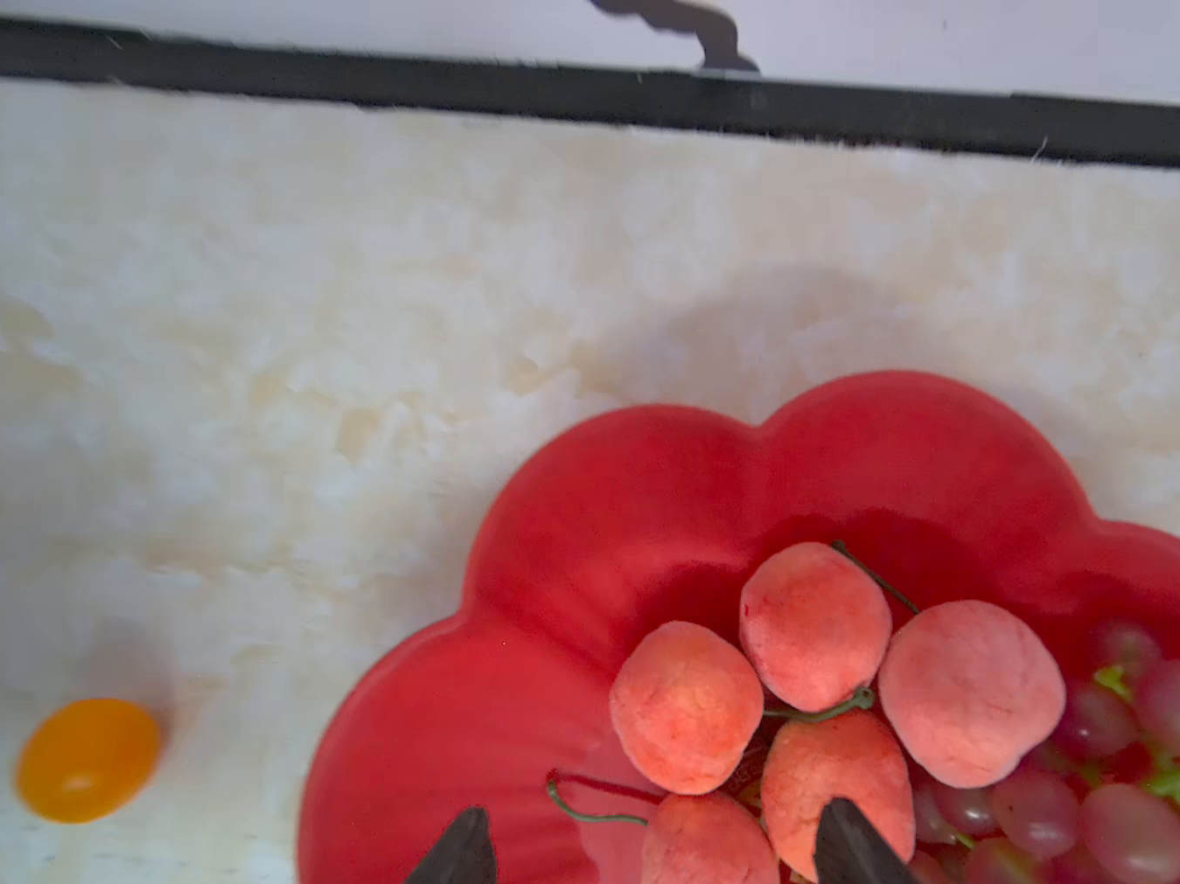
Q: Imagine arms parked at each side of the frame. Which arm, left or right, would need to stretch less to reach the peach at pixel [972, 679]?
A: Right
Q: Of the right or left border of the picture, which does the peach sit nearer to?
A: Right
